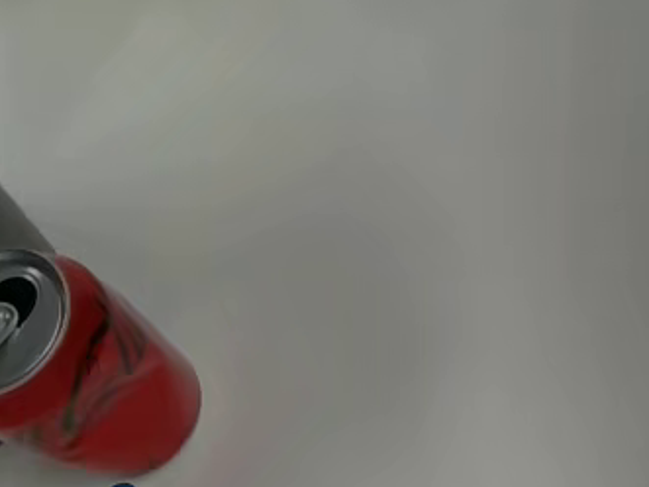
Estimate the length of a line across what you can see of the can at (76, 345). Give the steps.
True span ≈ 6.3 cm
Edge pixels: (40, 448), (99, 284)
Span in the image = √((99 - 40)² + (448 - 284)²) = 174 px
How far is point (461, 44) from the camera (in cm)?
45.0
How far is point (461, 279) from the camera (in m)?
0.387
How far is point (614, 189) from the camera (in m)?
0.403
